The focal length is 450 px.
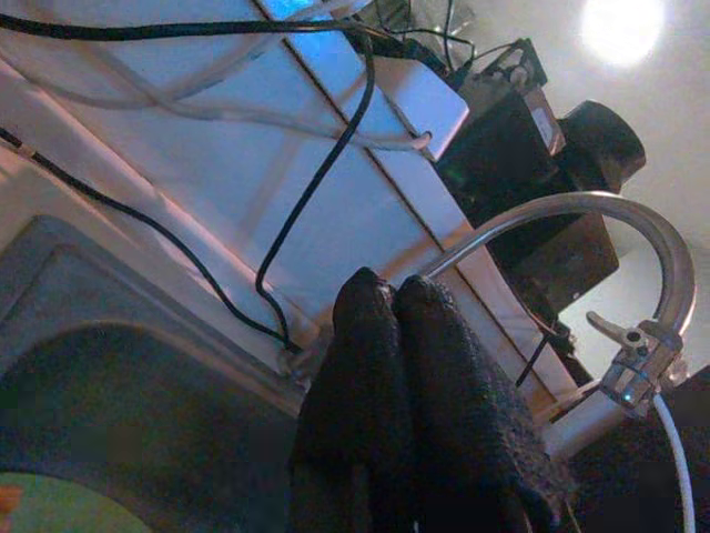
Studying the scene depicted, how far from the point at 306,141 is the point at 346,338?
0.335 meters

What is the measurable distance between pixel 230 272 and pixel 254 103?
0.533 ft

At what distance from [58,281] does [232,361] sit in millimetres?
155

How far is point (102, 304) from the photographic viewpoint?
0.979 ft

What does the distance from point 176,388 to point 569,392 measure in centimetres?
53.0

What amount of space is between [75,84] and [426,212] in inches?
12.06

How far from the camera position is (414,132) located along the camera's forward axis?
1.239 ft

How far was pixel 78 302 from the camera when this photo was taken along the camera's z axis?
0.282 metres

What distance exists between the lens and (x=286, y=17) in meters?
0.322

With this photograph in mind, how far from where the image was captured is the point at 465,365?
0.066 m

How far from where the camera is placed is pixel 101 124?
0.347 m

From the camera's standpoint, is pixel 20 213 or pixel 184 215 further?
pixel 184 215

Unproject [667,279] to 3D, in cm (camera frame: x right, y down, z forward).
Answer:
(20.0, 0.6, 29.0)

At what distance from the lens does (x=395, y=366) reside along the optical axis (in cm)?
6.6

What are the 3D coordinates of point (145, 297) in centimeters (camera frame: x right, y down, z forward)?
(-16.2, 2.1, 34.0)

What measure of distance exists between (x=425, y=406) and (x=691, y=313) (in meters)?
0.288

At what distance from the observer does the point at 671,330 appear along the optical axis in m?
0.268

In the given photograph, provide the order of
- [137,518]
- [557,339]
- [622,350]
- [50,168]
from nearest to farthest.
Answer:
[622,350] < [50,168] < [137,518] < [557,339]

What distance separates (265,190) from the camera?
0.401 metres

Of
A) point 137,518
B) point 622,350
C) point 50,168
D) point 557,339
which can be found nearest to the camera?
point 622,350

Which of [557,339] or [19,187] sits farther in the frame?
[557,339]

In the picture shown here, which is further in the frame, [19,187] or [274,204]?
[274,204]

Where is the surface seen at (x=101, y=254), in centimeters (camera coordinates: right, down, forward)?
(-18.7, -1.1, 32.2)
